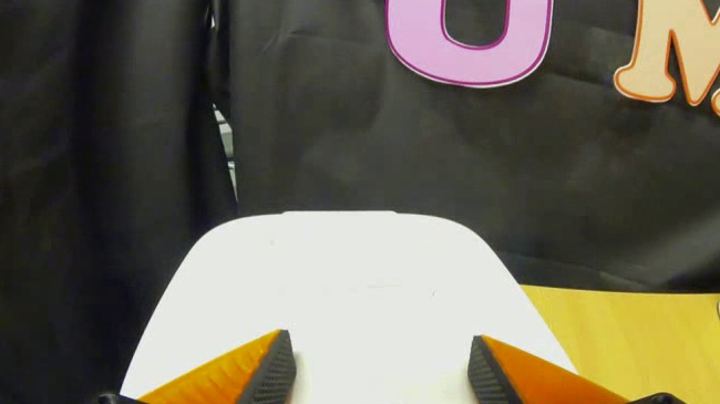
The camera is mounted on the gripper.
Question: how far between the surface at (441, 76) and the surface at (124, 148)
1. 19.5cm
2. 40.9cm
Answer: 2.

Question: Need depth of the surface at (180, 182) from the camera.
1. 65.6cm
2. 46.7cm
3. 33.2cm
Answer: 2.

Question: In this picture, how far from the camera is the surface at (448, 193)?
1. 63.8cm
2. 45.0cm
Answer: 2.

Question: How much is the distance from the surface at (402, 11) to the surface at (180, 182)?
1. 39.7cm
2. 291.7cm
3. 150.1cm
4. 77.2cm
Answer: 1.

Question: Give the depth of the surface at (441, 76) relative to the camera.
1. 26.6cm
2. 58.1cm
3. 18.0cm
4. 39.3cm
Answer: 4.

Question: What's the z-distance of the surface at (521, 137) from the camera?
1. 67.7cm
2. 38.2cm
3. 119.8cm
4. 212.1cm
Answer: 2.

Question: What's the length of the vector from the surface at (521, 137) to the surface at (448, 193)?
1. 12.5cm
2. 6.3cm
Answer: 1.

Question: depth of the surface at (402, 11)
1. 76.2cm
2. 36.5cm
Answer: 2.

